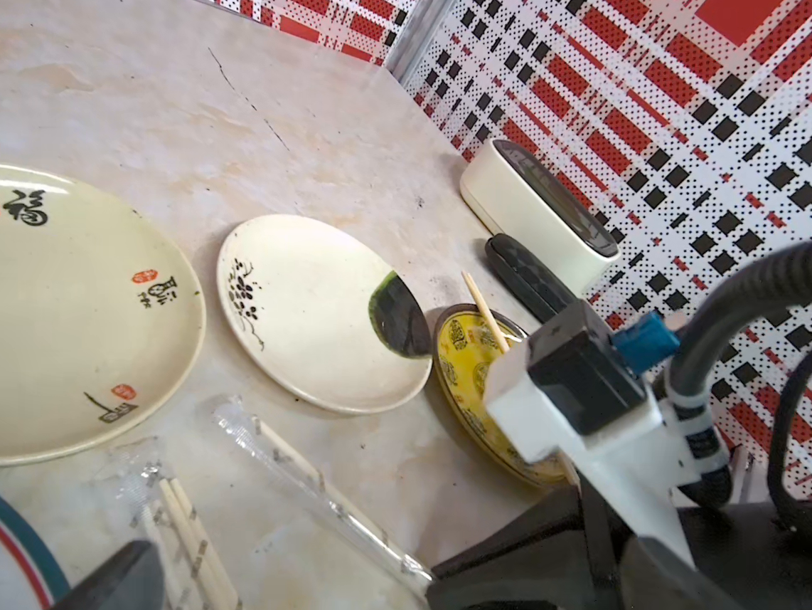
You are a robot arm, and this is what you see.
- From the jaws, how far left or right is the stick at column 218, row 577?
- left 6.6 cm
- Would you need to slide right to line up with the round yellow patterned dish at column 464, row 340? (Y/N)
- Y
- Along the direction of approach, how far does the round yellow patterned dish at column 464, row 340 lie ahead of the tips?
- 26.9 cm
- I need the approach-axis distance from the fingertips to the stick at column 218, row 577.
- 5.7 cm
- vertical distance from gripper axis to the stick at column 218, row 577 (gripper frame)?
- down 8.8 cm
